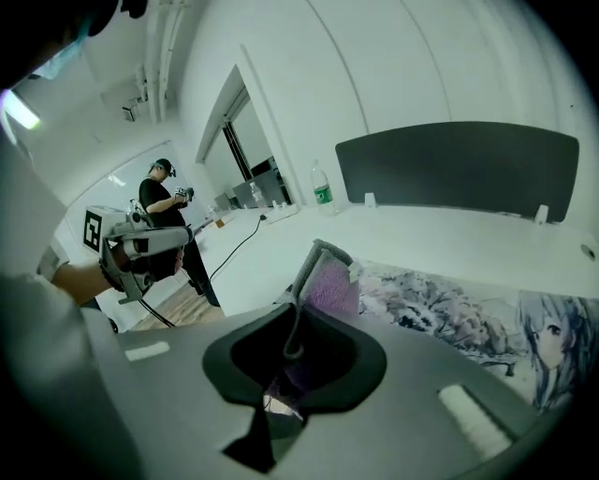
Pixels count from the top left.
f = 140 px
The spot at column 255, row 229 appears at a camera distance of 75.9 cm.
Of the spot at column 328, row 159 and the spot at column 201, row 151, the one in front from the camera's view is the spot at column 328, row 159.
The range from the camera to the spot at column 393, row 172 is 37.8 cm.
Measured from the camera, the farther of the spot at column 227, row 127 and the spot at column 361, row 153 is the spot at column 227, row 127.
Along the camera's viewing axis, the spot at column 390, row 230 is 35.8 cm out.
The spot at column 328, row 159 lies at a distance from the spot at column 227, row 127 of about 132.8 cm.
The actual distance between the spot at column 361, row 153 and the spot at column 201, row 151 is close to 238.3 cm.
